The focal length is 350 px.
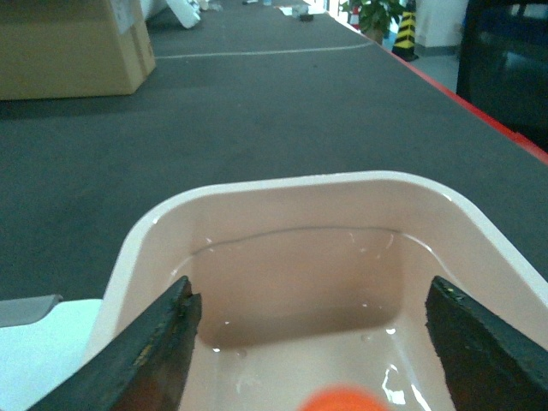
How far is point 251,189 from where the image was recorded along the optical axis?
24.9 cm

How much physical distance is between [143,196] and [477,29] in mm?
1094

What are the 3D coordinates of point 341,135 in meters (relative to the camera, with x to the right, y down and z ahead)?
(0.115, -0.151, 0.671)

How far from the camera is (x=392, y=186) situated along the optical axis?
0.252 m

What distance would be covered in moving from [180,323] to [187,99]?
841mm

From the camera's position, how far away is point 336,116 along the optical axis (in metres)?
0.742

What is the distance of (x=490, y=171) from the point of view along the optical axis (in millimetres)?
556

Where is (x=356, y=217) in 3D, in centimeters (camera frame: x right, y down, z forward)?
(5.8, 0.4, 26.8)

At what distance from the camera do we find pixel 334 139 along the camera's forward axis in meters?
0.658

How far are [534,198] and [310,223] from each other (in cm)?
41.3

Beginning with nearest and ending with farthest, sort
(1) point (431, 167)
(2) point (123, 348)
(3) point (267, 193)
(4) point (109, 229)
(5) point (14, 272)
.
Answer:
1. (2) point (123, 348)
2. (3) point (267, 193)
3. (5) point (14, 272)
4. (4) point (109, 229)
5. (1) point (431, 167)

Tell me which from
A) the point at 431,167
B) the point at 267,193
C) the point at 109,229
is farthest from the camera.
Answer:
the point at 431,167

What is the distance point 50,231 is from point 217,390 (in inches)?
13.33

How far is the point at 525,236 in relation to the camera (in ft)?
1.411

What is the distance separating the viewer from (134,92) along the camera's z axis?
34.79 inches

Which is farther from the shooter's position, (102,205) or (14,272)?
(102,205)

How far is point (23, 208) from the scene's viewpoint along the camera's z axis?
50.4 cm

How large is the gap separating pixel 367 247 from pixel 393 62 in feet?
2.988

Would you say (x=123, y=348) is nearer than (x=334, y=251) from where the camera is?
Yes

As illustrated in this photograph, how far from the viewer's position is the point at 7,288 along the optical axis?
1.264 feet

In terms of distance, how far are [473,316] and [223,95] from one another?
0.861 m

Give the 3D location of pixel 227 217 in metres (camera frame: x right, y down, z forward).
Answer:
(-0.041, 0.003, 0.258)

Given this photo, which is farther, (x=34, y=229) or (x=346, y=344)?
(x=34, y=229)
